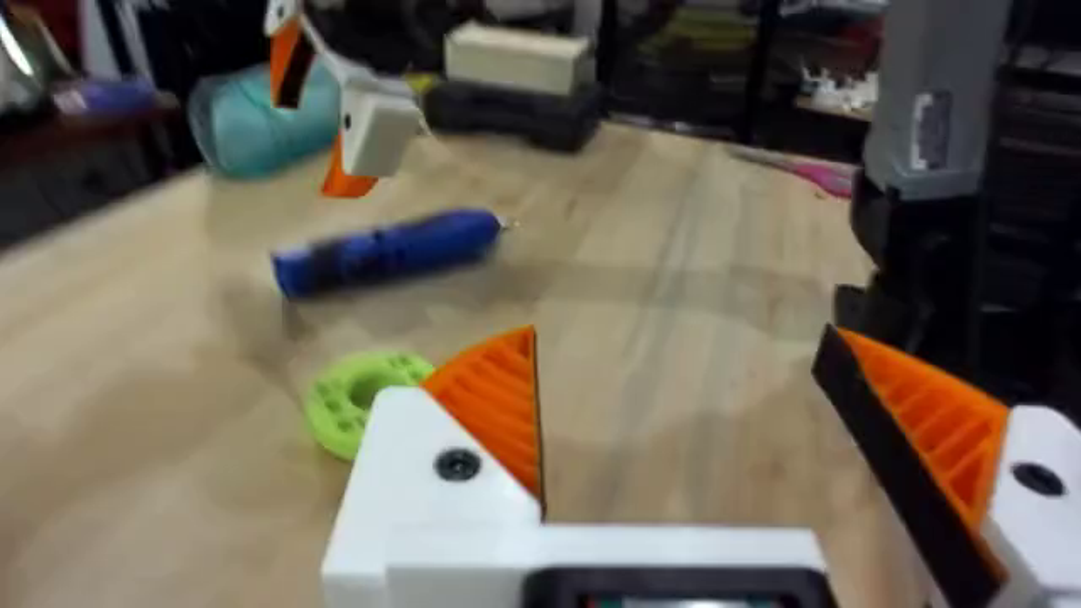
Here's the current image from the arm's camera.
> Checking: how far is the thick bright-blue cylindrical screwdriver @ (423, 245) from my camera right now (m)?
0.543 m
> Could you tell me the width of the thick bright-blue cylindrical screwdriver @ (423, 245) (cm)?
4.4 cm
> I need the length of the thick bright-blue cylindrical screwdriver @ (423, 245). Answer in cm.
20.3 cm
